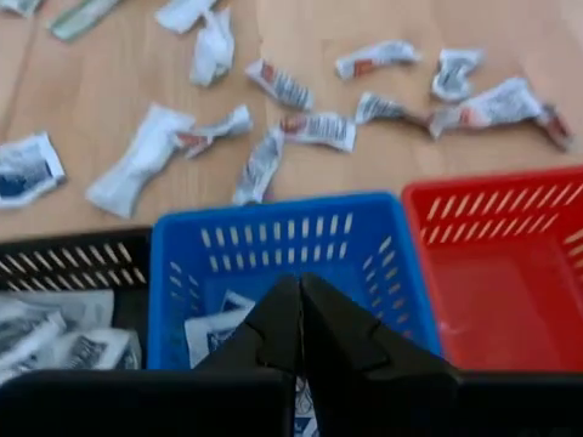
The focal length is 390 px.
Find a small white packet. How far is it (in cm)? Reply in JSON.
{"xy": [391, 52], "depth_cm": 29.1}
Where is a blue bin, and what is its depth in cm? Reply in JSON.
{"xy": [337, 237], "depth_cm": 19.9}
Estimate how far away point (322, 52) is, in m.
0.298
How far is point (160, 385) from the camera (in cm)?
3.5
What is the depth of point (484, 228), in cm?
21.1
